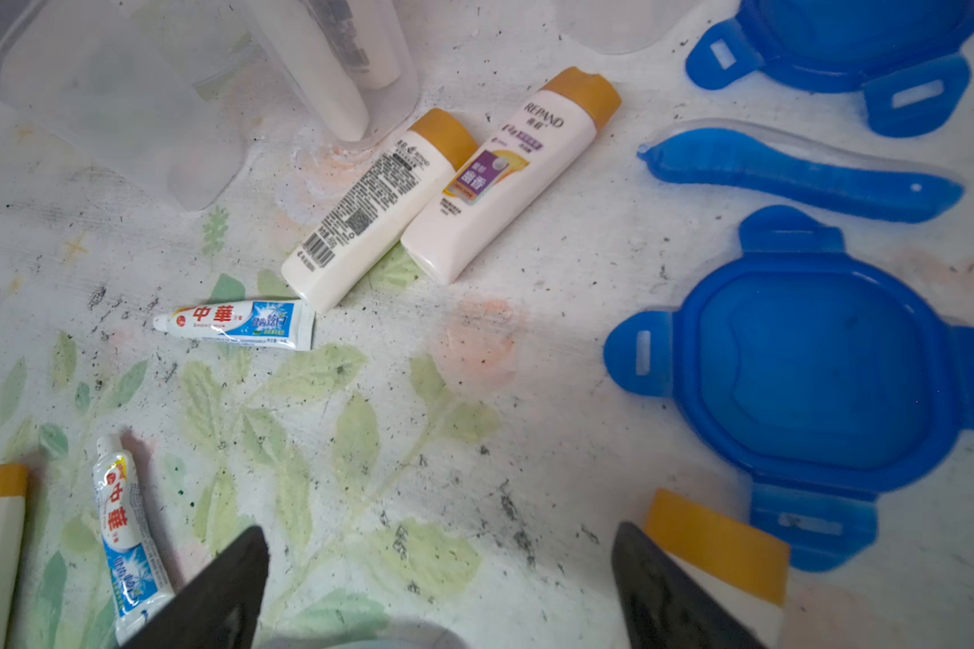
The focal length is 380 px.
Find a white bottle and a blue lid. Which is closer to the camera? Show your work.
White bottle: at (548, 131), depth: about 18.2 cm
Blue lid: at (807, 362), depth: about 14.4 cm
Comparison: 14.4 < 18.2
Closer to the camera: blue lid
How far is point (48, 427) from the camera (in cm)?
25.9
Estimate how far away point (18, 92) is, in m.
0.178
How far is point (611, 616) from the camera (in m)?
0.145
